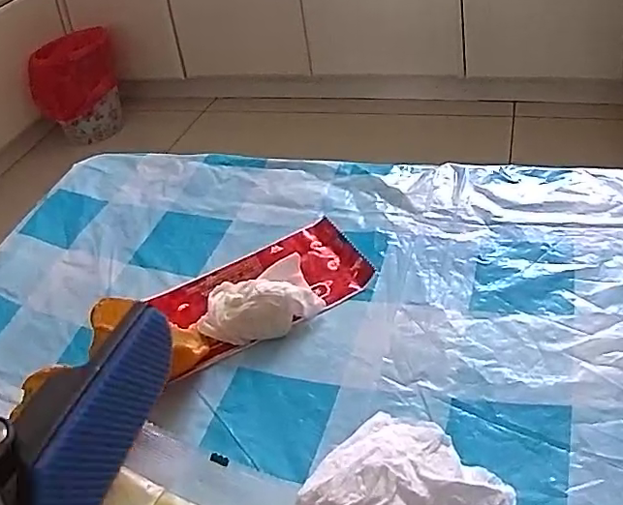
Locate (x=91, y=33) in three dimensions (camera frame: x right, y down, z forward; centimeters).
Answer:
(-60.6, -55.1, 144.0)

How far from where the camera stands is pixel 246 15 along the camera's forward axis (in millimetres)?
1345

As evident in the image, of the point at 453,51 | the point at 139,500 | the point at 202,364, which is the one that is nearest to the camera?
the point at 139,500

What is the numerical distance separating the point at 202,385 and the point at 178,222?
0.145 meters

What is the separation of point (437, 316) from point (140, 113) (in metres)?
1.440

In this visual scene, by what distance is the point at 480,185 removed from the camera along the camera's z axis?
0.381 metres

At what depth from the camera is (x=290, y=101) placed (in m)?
1.477

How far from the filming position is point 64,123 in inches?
56.81

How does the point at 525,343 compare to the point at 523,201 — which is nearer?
the point at 525,343

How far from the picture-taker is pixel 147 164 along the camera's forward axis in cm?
47.1

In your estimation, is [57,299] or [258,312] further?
[57,299]

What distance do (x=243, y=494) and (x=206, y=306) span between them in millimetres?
124

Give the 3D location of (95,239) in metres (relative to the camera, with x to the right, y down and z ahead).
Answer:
(-0.156, -0.004, 0.411)

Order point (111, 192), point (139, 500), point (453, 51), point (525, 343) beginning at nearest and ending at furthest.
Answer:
point (139, 500) → point (525, 343) → point (111, 192) → point (453, 51)

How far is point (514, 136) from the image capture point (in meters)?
1.197

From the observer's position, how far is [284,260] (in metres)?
0.333

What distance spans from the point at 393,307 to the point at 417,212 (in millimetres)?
80

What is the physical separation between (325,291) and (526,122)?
1.051 metres

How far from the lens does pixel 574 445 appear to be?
0.761 ft

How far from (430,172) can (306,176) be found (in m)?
0.089

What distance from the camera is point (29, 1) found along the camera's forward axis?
137.1 centimetres

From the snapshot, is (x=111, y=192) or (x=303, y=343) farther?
(x=111, y=192)

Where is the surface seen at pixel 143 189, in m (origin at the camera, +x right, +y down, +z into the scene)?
(-0.131, -0.045, 0.449)
